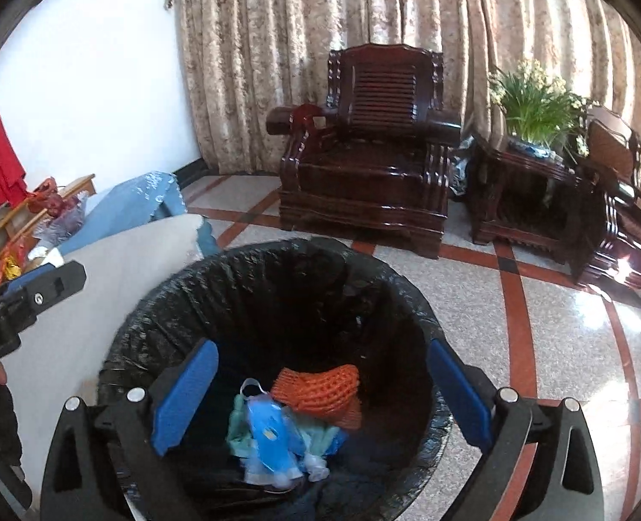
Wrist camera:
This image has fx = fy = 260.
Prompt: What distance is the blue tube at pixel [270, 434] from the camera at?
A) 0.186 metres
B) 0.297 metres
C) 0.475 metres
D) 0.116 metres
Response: B) 0.297 metres

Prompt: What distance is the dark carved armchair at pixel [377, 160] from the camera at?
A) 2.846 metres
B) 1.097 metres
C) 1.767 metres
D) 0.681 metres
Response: B) 1.097 metres

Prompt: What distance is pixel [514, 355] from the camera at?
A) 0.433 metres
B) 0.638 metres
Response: B) 0.638 metres

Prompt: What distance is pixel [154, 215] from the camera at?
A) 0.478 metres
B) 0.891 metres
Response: B) 0.891 metres

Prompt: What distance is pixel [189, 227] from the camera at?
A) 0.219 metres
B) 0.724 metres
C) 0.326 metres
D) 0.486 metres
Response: D) 0.486 metres

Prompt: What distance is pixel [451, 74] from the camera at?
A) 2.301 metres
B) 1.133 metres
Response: B) 1.133 metres

